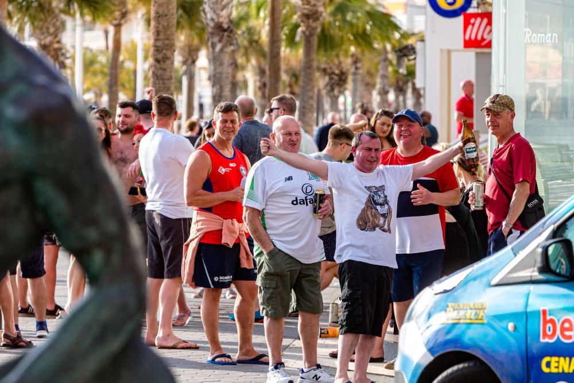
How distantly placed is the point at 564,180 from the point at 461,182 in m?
1.41

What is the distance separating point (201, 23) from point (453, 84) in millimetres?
28377

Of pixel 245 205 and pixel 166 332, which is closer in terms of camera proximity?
pixel 245 205

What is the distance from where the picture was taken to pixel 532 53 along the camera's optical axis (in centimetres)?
1674

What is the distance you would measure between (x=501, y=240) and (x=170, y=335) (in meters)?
3.66

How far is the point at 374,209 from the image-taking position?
12795 millimetres

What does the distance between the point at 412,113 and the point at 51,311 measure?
6359mm

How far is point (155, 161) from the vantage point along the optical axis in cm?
1614

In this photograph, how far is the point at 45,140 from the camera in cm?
286

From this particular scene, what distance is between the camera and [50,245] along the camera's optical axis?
18.6m

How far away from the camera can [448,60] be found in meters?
41.1

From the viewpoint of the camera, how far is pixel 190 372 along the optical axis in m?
14.2

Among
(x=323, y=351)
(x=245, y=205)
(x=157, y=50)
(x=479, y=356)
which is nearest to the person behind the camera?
(x=479, y=356)

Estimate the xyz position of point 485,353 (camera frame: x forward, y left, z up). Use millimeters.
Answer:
(8783, -1008, -821)

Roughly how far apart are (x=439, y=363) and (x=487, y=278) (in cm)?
55

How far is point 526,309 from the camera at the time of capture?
337 inches

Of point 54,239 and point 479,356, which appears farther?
point 54,239

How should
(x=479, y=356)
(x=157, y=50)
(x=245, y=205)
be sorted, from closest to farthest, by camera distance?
(x=479, y=356) → (x=245, y=205) → (x=157, y=50)

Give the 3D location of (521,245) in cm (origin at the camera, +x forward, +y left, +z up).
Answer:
(905, -122, -28)

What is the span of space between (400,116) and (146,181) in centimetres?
352

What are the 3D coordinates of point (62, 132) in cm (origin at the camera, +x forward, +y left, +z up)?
(289, 37, 10)

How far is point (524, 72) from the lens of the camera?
16874mm
